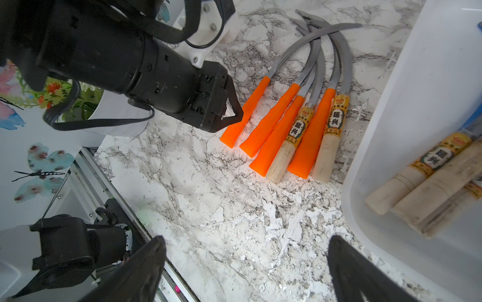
<question>Find the distance between the tray located at [407, 86] and the camera.</question>
<answer>~9.7 inches</answer>
<question>Sideways and up-down adjustment to point the claw at the tray located at [407, 86]?</question>
<answer>9.4 inches right / 2.2 inches up</answer>
